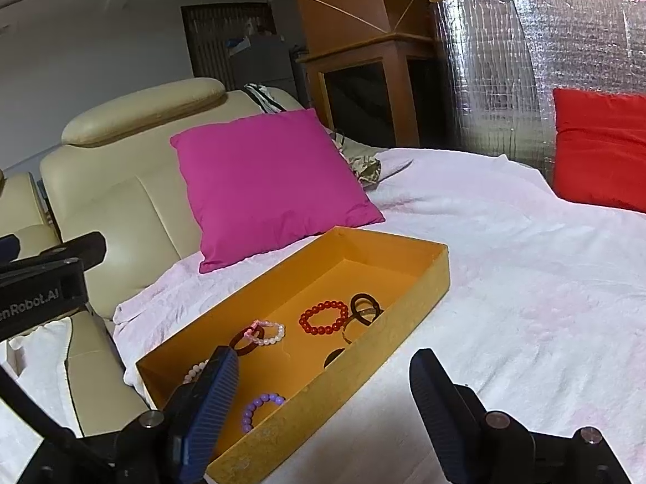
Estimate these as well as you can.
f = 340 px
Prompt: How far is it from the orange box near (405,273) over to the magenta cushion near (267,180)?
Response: As the crow flies, the orange box near (405,273) to the magenta cushion near (267,180) is 36.1 cm.

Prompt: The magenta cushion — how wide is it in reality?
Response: The breadth of the magenta cushion is about 35.9 cm.

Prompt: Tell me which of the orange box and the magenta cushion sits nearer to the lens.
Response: In the depth comparison of the orange box and the magenta cushion, the closer one is the orange box.

